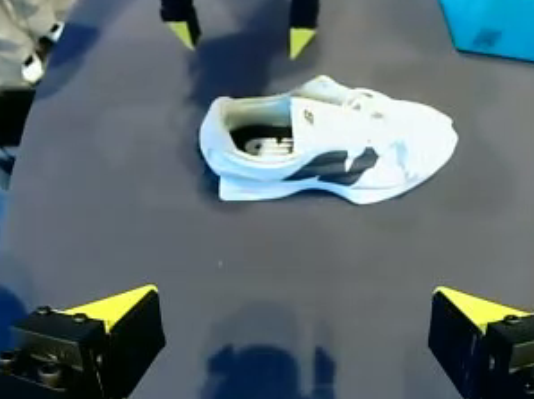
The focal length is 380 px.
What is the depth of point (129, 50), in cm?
50.2
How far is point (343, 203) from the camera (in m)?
0.427
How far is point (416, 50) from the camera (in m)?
0.533
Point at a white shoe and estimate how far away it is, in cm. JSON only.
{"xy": [357, 145], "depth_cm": 36.2}
